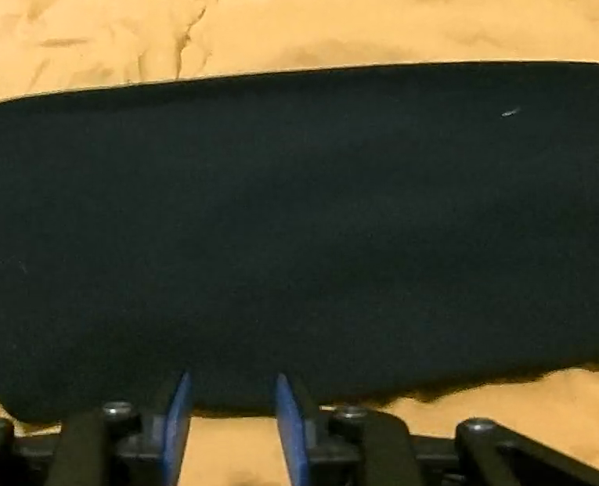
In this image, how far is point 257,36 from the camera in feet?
1.362

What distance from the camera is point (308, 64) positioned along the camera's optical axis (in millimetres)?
371

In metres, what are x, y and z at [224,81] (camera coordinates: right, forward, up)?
(-0.046, 0.354, 0.101)

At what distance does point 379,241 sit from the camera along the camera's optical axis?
9.32 inches

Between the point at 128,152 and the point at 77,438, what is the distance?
26.2 centimetres

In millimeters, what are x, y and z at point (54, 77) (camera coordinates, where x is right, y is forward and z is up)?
(-202, 444, 140)

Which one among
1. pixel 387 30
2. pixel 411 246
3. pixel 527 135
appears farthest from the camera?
pixel 387 30

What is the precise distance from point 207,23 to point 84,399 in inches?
13.52

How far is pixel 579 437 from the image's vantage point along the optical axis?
0.172 m

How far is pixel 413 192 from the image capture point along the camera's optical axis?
25.6 cm

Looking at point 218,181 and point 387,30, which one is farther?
point 387,30

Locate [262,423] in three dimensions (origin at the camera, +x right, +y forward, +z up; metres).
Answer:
(-0.012, 0.196, -0.062)

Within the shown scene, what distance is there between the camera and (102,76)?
0.423 metres

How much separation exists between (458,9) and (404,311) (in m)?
0.269

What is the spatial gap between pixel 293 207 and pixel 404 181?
2.07 inches

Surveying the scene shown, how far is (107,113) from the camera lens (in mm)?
356

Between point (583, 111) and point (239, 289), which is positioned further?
point (583, 111)

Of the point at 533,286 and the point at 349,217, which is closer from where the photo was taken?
the point at 533,286

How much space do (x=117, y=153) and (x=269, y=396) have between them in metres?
0.192

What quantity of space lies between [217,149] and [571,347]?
0.681 ft

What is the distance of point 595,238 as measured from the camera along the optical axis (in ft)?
0.736

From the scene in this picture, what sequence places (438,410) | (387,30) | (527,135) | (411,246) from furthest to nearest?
(387,30) > (527,135) > (411,246) > (438,410)

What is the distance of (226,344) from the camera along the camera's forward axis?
0.703 feet
